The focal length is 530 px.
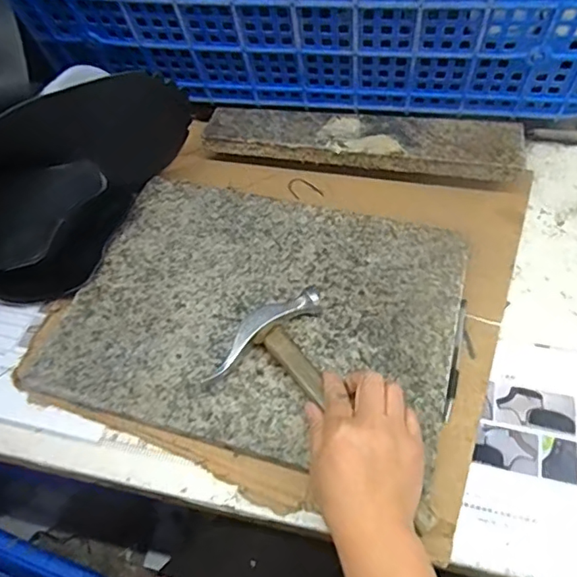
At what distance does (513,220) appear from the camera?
63.1 centimetres

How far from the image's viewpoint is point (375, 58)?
0.60 metres

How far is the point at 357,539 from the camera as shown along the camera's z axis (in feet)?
1.22

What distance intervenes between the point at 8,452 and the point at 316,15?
54.2 cm

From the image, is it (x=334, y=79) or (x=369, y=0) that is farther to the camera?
(x=334, y=79)

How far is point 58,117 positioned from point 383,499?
0.48 meters

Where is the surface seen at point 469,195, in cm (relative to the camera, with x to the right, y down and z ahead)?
(22.7, -11.6, 66.3)

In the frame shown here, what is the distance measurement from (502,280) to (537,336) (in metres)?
0.07

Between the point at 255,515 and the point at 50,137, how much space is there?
43.2cm

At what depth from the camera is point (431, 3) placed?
522mm

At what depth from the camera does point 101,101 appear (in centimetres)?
56.2

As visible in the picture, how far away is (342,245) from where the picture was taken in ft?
1.95

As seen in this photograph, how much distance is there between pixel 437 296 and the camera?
54.5cm

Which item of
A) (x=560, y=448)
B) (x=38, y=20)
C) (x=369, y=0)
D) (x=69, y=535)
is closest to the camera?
(x=560, y=448)

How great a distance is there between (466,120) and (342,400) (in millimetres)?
422

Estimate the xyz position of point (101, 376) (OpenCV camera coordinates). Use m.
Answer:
(-0.183, 0.086, 0.518)

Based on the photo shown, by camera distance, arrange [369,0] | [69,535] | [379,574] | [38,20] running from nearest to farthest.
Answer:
[379,574] → [369,0] → [38,20] → [69,535]

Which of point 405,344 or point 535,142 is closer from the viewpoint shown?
point 405,344

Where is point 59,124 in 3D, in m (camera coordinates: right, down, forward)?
(-0.240, -0.171, 0.553)

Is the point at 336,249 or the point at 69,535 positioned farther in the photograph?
the point at 69,535

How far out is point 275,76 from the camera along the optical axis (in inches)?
25.80

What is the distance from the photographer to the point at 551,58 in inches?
22.27

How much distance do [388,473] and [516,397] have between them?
0.18 m
